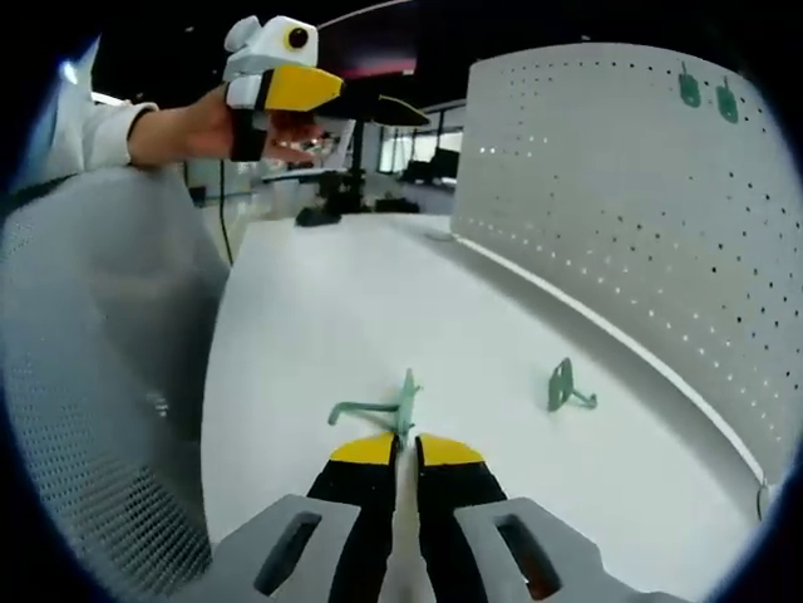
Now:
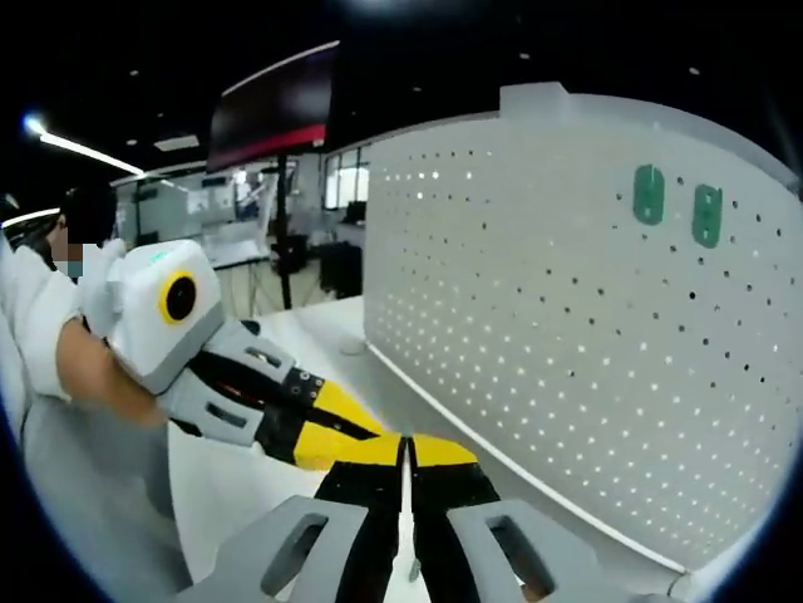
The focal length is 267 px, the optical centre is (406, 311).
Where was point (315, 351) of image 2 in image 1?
[402, 236]
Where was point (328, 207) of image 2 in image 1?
[382, 171]
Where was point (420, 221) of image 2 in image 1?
[522, 113]
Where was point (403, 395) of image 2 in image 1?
[497, 268]
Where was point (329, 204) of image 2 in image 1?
[384, 167]
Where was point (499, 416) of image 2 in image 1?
[600, 270]
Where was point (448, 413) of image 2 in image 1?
[543, 286]
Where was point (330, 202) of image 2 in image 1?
[385, 166]
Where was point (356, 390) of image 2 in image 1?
[451, 258]
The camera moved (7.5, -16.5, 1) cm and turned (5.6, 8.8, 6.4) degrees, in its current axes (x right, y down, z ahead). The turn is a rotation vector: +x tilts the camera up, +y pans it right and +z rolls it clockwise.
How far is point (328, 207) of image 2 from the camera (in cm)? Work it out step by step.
Same point in image 1: (382, 171)
Lens distortion: too large to triangulate
Estimated depth ≈ 485.1 cm
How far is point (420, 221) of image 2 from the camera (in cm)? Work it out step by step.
Same point in image 1: (522, 113)
Lens distortion: too large to triangulate
Estimated depth ≈ 32.5 cm
